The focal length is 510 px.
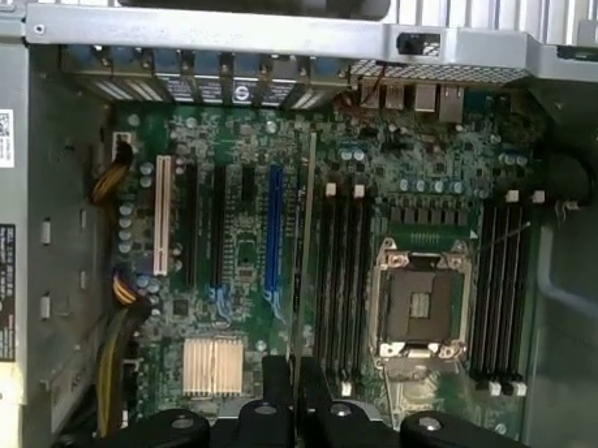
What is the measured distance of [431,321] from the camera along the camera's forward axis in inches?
15.95

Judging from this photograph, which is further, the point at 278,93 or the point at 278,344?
the point at 278,344

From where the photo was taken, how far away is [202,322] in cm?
38.4

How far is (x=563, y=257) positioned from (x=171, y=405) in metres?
0.312

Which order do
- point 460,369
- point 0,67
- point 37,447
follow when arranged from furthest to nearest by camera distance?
1. point 460,369
2. point 37,447
3. point 0,67

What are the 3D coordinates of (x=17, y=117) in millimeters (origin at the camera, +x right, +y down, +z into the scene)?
(-124, -47, 215)

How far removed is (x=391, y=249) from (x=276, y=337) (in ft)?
0.360

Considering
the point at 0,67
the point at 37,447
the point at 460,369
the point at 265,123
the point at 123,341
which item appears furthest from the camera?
the point at 460,369

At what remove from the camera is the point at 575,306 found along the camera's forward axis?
0.375 m

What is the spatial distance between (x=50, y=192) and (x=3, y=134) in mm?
40

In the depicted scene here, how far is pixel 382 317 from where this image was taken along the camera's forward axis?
1.312 ft

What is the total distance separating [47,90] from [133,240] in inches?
6.06

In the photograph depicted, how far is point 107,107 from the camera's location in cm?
35.1

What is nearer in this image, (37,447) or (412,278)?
(37,447)

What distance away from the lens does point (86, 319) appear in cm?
32.5

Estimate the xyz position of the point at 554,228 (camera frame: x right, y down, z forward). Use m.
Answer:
(0.191, 0.003, 0.402)

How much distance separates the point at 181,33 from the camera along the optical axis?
0.217 meters

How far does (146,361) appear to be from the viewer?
1.248 feet

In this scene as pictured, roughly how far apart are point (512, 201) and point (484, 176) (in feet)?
0.094

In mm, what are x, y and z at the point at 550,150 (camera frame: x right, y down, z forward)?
(188, -55, 400)

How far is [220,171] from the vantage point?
0.366 m

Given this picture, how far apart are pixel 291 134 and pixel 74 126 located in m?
0.156

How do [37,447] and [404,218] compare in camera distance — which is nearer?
[37,447]
